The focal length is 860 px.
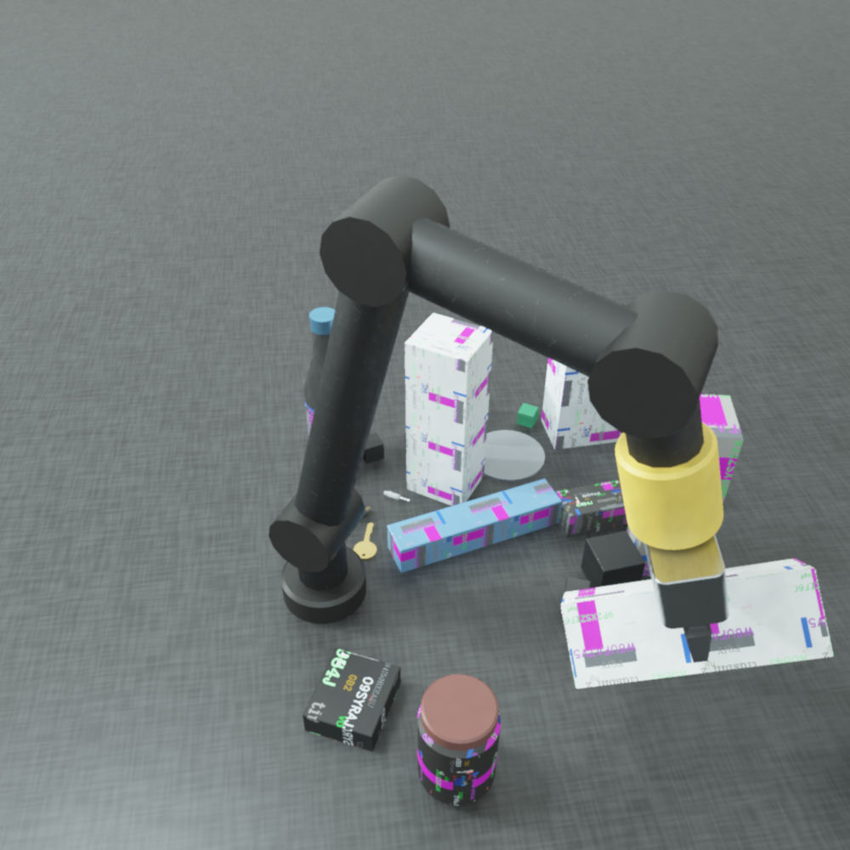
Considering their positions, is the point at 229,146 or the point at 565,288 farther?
the point at 229,146

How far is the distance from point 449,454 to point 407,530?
10.2 centimetres

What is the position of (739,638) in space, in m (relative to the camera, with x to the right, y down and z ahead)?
(0.251, 0.171, 0.687)

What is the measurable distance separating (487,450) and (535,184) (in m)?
0.827

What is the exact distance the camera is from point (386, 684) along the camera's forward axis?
82.4 cm

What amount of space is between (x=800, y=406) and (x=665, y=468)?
705mm

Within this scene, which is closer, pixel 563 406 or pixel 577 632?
pixel 577 632

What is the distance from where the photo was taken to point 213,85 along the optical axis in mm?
2187

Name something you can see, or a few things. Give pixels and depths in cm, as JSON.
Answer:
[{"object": "cube", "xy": [612, 560], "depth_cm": 91.7}]

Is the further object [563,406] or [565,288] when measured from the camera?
[563,406]

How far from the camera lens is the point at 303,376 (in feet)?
4.083

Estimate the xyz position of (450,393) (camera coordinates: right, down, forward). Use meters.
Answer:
(0.027, -0.035, 0.938)

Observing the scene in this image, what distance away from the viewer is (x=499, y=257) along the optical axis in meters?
0.585

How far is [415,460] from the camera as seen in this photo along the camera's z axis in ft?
3.374

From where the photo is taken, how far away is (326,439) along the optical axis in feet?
2.457

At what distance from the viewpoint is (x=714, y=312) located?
1.381 metres

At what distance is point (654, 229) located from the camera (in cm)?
159.9

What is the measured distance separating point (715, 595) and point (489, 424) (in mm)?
575
